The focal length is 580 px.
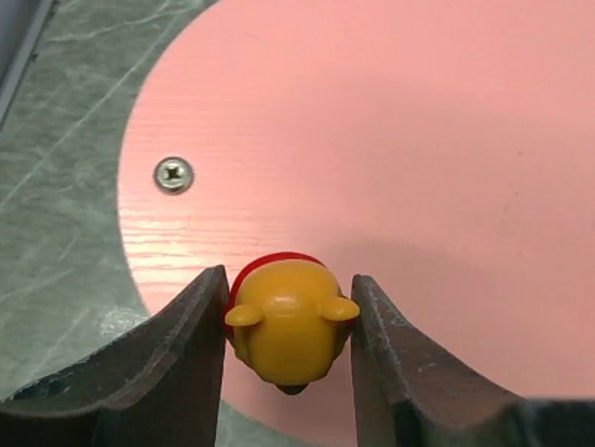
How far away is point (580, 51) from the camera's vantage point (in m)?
0.223

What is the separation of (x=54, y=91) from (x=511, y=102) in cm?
50.1

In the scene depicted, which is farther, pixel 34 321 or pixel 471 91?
pixel 34 321

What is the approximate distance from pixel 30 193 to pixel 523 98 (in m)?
0.478

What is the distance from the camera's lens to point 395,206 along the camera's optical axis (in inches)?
7.82

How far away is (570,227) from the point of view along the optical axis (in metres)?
0.204

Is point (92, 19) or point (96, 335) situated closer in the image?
point (96, 335)

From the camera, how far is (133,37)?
61.2 cm

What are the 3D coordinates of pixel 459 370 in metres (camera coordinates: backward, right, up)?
(-0.084, 0.024, -0.021)

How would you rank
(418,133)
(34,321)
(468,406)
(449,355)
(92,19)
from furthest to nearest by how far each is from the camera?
(92,19), (34,321), (418,133), (449,355), (468,406)

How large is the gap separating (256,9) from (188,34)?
0.089 feet

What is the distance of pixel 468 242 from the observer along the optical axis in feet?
0.650

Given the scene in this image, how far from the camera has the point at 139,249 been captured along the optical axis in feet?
0.610

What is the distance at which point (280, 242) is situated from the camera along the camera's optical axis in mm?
191

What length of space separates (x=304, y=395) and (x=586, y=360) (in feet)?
0.317

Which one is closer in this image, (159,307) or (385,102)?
(159,307)

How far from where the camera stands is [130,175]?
0.192 metres

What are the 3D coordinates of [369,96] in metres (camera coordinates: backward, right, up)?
(-0.208, 0.026, 0.046)

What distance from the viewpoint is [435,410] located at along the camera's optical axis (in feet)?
0.210

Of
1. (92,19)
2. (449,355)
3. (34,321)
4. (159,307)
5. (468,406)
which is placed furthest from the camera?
(92,19)

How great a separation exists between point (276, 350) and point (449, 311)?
0.281 feet

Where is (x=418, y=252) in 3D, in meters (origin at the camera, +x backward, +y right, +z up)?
(-0.195, 0.041, -0.010)

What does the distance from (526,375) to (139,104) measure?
0.518 feet
